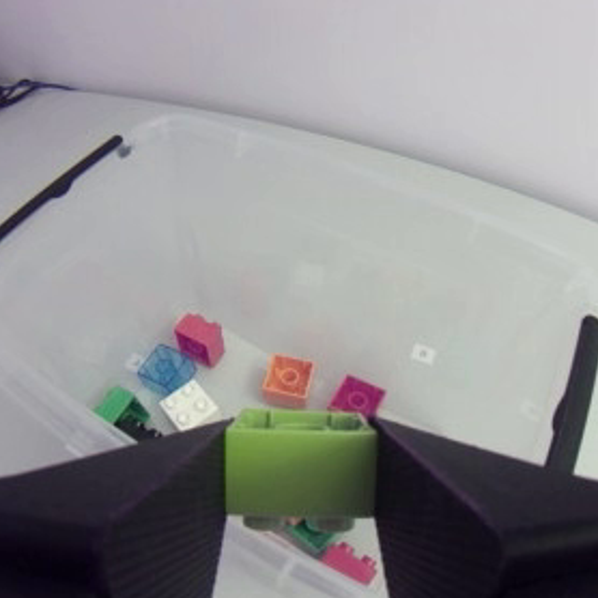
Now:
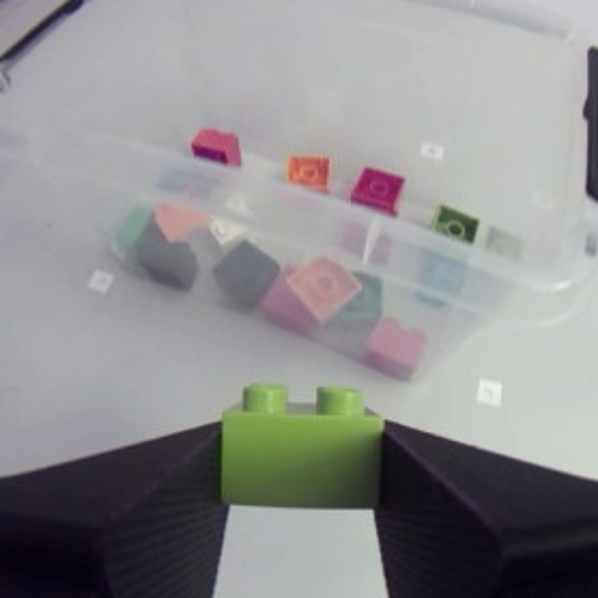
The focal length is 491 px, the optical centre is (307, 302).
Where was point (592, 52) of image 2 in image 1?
[586, 320]
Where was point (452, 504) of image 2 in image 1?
on the gripper
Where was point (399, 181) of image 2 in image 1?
[380, 393]
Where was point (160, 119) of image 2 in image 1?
[151, 294]
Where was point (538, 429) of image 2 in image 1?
out of view
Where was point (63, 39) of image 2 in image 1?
[50, 221]
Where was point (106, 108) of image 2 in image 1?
[93, 287]
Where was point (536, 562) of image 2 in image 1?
on the gripper
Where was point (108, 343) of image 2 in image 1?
hidden
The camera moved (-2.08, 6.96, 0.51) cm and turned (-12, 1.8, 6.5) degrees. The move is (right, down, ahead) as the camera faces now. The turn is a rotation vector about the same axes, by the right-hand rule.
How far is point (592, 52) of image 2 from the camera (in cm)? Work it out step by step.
Match in image 1: (586, 320)
Lens distortion: too large to triangulate
Depth ~ 17.6 cm
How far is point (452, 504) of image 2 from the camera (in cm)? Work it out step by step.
Match in image 1: it moves with the camera, so can't triangulate
Depth ~ 5.5 cm
